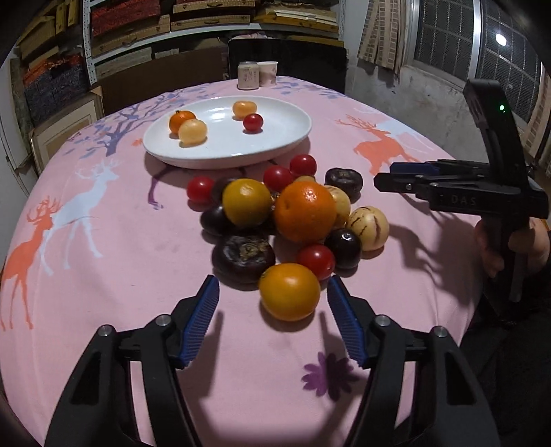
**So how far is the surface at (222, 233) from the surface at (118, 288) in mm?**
105

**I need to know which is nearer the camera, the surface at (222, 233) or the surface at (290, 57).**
surface at (222, 233)

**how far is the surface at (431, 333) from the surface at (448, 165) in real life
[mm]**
192

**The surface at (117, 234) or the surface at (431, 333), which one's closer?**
surface at (431, 333)

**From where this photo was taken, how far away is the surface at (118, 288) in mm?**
138

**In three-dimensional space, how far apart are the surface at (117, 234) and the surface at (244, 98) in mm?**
345

